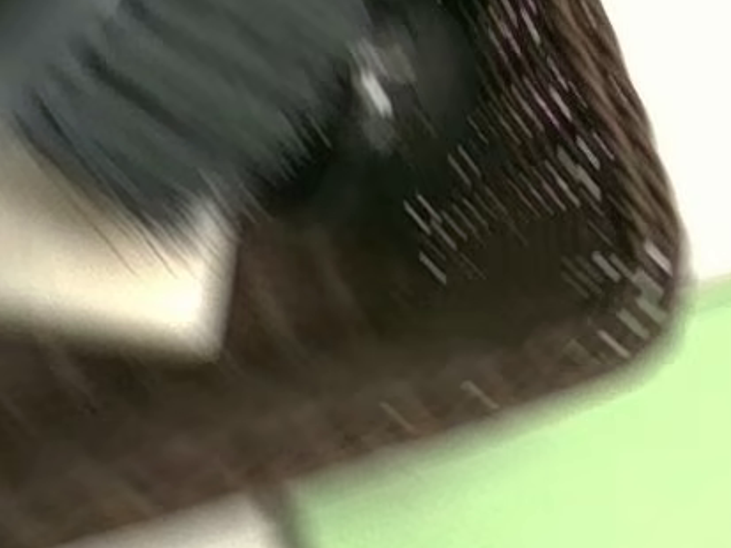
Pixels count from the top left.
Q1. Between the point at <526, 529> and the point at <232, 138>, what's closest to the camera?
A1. point at <232, 138>

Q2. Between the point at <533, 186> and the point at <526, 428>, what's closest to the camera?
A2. point at <533, 186>

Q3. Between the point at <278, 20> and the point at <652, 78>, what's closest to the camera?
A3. point at <278, 20>

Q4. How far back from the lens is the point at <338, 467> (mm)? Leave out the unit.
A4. 250

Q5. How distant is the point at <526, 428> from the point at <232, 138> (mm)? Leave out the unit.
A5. 147

